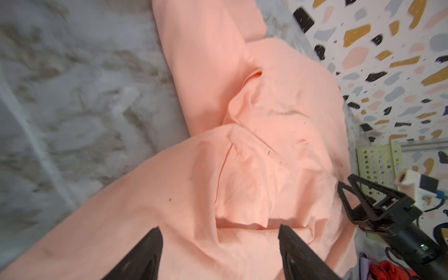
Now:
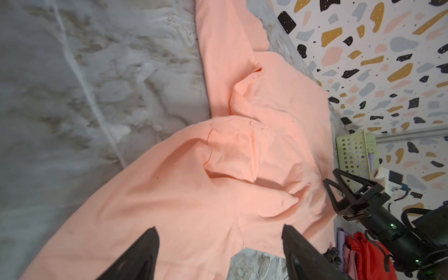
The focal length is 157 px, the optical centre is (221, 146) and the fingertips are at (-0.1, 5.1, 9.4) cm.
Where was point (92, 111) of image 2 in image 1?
[42, 168]
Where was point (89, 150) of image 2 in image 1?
[35, 226]
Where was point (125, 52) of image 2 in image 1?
[96, 75]
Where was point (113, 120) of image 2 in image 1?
[76, 175]
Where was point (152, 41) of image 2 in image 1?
[136, 56]
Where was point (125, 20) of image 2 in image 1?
[96, 30]
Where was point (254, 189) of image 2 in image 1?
[269, 238]
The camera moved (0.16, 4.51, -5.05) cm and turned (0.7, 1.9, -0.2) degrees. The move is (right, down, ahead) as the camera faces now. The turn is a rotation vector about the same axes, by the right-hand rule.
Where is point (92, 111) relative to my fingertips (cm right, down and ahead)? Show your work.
Match in image 1: (42, 168)
Lens distortion: small
Corrected for the turn = (42, 168) rotated by (-0.7, -1.9, 0.2) degrees = (29, 170)
Shift in x = 29 - 92 = -63 px
Pixels from centre = 29 - 221 = -192 px
Depth = (focal length × move right - pixels from centre × move ahead) / shift = (157 × 0.16 - (-192) × (-5.05)) / (-63) = (25.12 - 969.6) / (-63) = -944.48 / (-63) = 15.0 cm
Right of the camera ≈ -12.3 cm
Down from the camera ≈ -3.1 cm
Offset = (right, down, depth) - fingertips = (-12.3, -3.1, 15.0) - (-0.1, 5.1, 9.4) = (-12.2, -8.2, 5.6) cm
Between the fingers? no
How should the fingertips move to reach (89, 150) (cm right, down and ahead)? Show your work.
Match in image 1: (35, 226)
Lens distortion: small
Corrected for the turn = (35, 226) rotated by (-0.7, -1.9, 0.2) degrees = (20, 231)
Shift in y = 231 - 150 = 81 px
Pixels from centre = 231 - 146 = 85 px
Depth = (focal length × move down - pixels from centre × move ahead) / shift = (157 × 4.51 - 85 × (-5.05)) / 81 = (708.07 - (-429.25)) / 81 = 1137.32 / 81 = 14.0 cm
Right of the camera = (x - centre x) × depth / focal length = (89 - 221) × 14.0 / 157 = -11.8 cm
Down from the camera = (y - centre y) × depth / focal length = (150 - 146) × 14.0 / 157 = 0.4 cm
Offset = (right, down, depth) - fingertips = (-11.8, 0.4, 14.0) - (-0.1, 5.1, 9.4) = (-11.7, -4.7, 4.6) cm
Between the fingers? no
